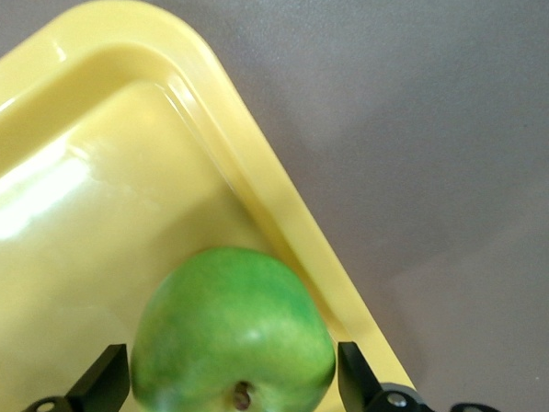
Q: Should the TCP slide left or right to align with the tray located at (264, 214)?
A: right
Q: Based on the hand-eye camera, up or down to aim at the apple?
A: up
Q: Figure out if the end effector must move up or down in its own image frame to point at the tray.
A: up
